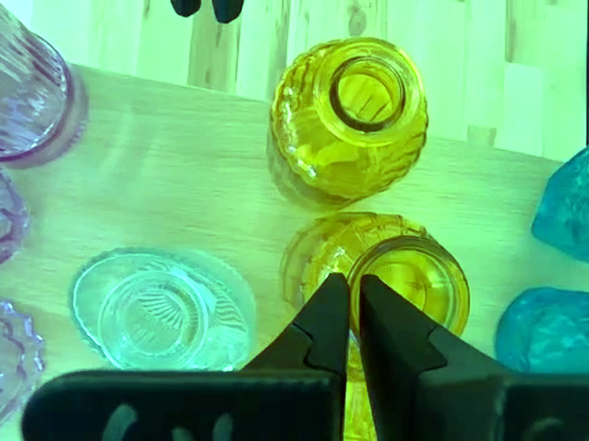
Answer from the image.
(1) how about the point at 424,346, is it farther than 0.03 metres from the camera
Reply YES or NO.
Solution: YES
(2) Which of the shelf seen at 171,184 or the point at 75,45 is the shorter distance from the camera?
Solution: It looks like the shelf seen at 171,184 is nearer.
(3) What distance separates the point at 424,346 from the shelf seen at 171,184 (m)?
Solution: Best guess: 0.176 metres.
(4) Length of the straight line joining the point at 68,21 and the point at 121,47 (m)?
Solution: approx 0.050 metres
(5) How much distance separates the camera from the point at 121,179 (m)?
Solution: Maybe 0.211 metres.
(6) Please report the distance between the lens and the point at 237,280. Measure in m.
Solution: Estimated at 0.205 metres.
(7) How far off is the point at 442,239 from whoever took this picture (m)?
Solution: Roughly 0.222 metres from the viewpoint.
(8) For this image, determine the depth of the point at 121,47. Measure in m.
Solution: The point at 121,47 sits about 0.362 metres away.
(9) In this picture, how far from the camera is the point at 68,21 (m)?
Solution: 0.360 metres or so.
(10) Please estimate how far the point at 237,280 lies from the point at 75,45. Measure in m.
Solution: About 0.290 metres apart.
